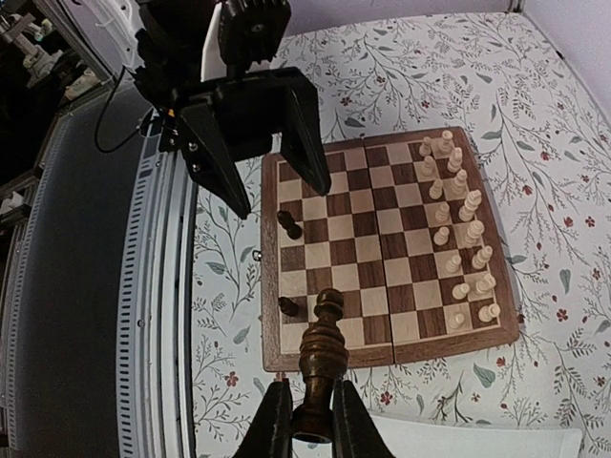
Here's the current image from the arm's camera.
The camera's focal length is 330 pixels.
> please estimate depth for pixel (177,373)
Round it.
In camera coordinates, pixel (177,373) has a depth of 38 cm.
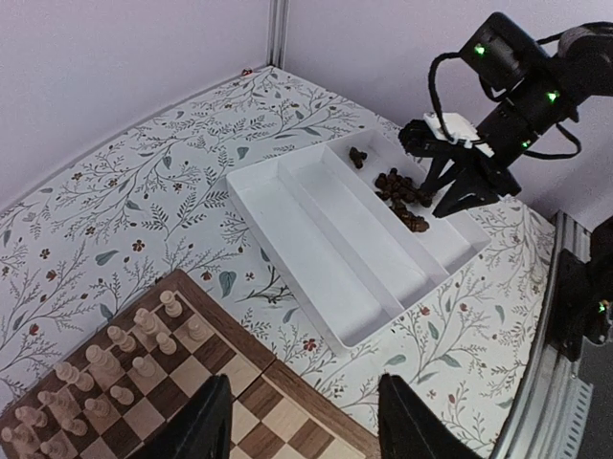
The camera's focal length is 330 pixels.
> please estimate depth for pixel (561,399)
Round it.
In camera coordinates, pixel (561,399) has a depth of 29 cm.
